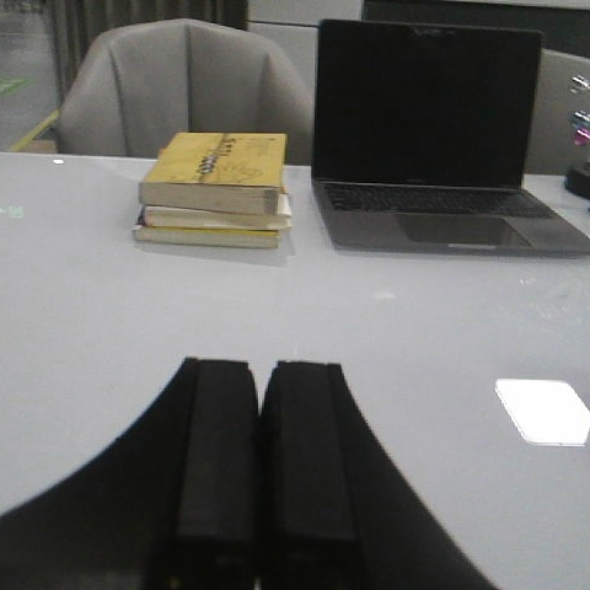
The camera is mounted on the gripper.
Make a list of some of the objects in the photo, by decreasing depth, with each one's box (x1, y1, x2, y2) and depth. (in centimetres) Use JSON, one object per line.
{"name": "beige chair", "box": [55, 20, 313, 163], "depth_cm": 110.7}
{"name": "yellow book", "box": [139, 132, 286, 215], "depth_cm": 65.3}
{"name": "yellow book", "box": [133, 222, 279, 248], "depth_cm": 63.5}
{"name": "yellow book", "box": [143, 193, 291, 231], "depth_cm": 62.9}

